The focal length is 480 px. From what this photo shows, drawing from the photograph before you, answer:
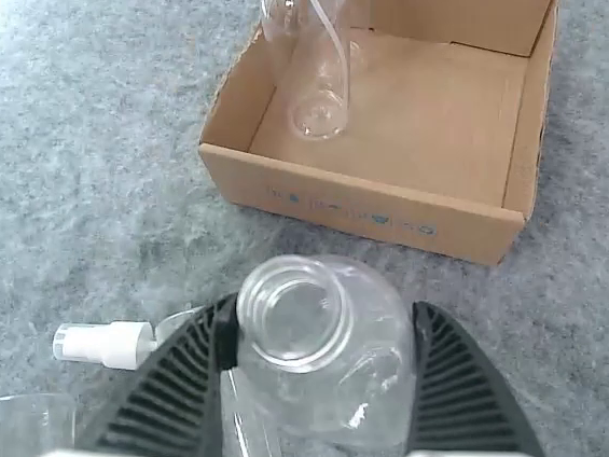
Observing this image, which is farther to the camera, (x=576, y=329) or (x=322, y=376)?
(x=576, y=329)

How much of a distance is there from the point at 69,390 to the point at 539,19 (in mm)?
325

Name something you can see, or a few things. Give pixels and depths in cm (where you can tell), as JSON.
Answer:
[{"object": "box", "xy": [348, 203], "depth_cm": 23.5}, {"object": "loose spray tops", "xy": [106, 342], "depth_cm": 23.9}, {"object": "capped bottles", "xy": [310, 69]}, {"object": "uncapped bottle", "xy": [327, 354], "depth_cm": 12.1}]

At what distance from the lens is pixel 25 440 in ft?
0.78

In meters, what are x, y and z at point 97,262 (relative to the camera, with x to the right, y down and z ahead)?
(-0.114, 0.019, 0.274)

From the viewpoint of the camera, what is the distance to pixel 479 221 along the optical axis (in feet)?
0.69

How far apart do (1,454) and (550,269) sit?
0.921 feet

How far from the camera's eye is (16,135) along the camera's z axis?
326 mm

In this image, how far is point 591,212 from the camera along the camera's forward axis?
250 mm

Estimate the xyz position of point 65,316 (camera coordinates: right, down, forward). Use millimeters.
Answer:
(-126, 46, 262)

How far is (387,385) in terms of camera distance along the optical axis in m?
0.12

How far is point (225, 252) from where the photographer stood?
0.27m

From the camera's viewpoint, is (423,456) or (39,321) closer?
(423,456)

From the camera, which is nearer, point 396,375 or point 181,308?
point 396,375

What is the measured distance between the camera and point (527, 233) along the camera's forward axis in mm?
248

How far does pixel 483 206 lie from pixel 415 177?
0.07m

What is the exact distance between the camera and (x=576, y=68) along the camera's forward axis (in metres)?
0.31

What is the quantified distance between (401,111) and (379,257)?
9.8 centimetres
